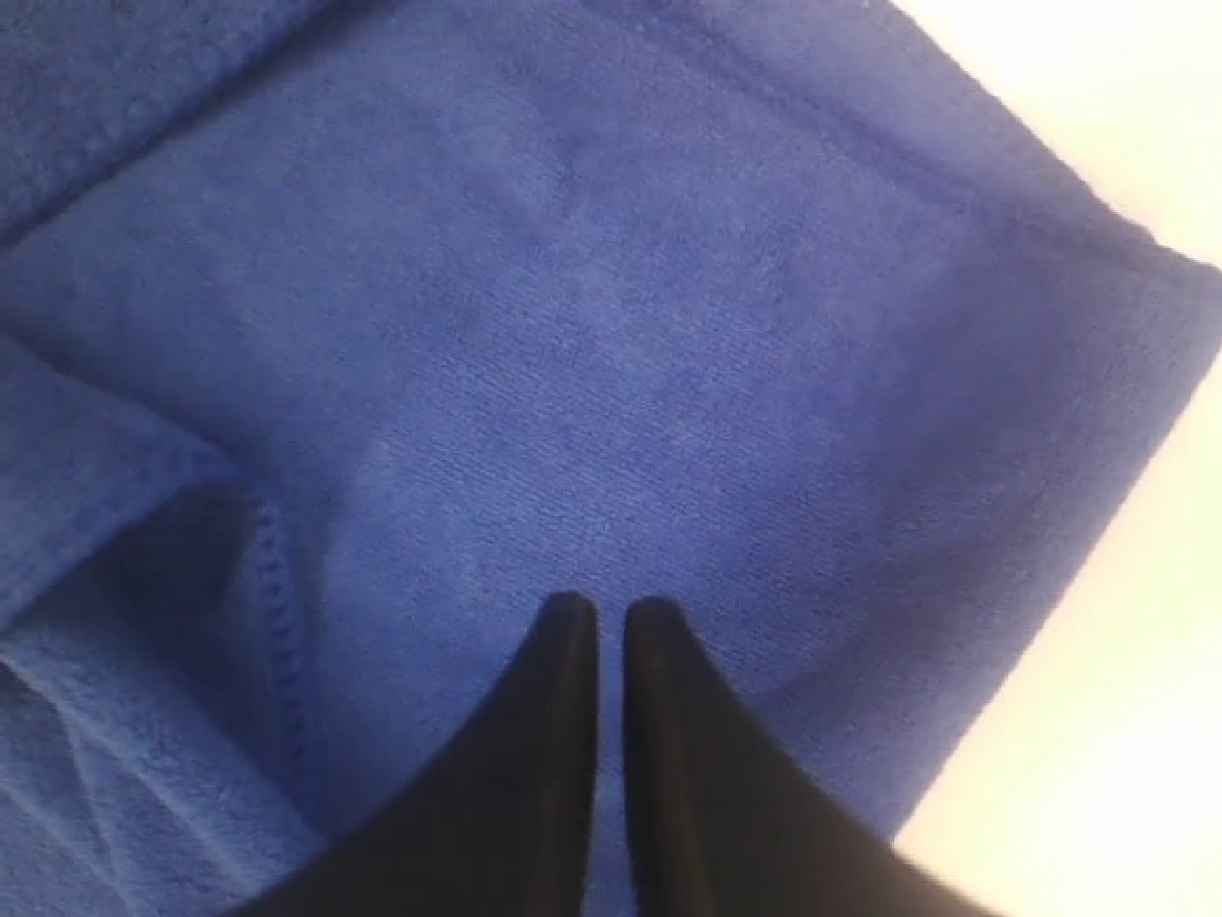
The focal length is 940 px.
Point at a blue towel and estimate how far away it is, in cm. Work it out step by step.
Position in the image: (707, 304)
Edges: (161, 124), (983, 702)
Span in the image = sqrt((983 - 161)**2 + (702 - 124)**2) = 1005 px
Real span ~ 18.7 cm
Distance from the camera = focal length * real span / span in the image = 940 * 18.7 / 1005 = 17.5 cm
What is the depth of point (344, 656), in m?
0.177
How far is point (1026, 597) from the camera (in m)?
0.186
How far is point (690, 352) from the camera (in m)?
0.180
